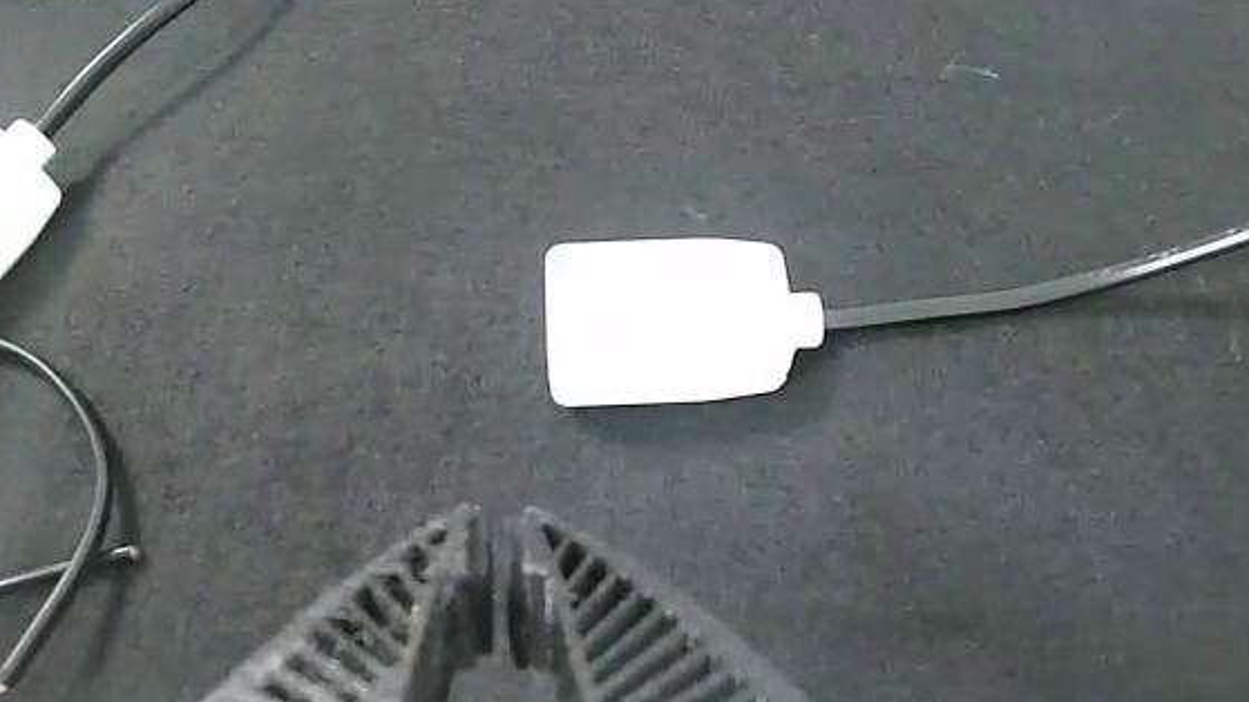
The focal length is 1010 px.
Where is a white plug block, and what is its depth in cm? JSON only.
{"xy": [651, 320], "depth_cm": 19.7}
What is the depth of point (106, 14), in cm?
31.0
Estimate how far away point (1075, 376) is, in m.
0.195
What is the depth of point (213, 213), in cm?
26.1
